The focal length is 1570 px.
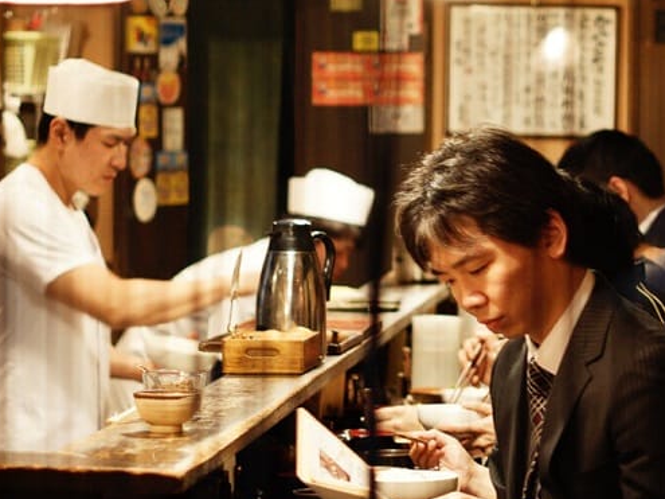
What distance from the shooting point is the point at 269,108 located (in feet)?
23.4

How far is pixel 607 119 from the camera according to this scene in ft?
23.7

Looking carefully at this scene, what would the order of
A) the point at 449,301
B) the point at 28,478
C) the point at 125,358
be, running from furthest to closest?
1. the point at 449,301
2. the point at 125,358
3. the point at 28,478

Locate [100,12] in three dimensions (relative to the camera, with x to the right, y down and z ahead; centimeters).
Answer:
(-102, -105, 707)

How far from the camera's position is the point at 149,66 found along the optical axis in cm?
721

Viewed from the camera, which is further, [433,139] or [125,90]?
[433,139]

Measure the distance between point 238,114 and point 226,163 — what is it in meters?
0.24

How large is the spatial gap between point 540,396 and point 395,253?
14.0ft

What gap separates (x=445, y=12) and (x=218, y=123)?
1206 mm

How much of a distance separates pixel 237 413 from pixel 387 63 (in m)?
3.88

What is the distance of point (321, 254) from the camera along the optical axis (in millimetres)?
4974

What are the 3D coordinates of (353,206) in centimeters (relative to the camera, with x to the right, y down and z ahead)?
(8, -16, 595)

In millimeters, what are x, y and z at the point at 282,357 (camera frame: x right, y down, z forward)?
(-135, 295, 4346)

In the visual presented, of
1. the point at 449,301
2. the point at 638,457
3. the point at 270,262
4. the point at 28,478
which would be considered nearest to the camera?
the point at 638,457

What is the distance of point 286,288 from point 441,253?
1734mm

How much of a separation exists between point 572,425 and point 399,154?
478 cm

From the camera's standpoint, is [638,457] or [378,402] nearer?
[638,457]

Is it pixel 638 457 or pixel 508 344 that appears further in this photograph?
pixel 508 344

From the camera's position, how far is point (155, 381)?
11.5ft

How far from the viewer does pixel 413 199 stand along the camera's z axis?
293 cm

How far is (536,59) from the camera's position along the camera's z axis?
730 centimetres

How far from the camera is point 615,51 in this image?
7.19 meters

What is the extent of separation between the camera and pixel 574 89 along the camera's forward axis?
7261 mm
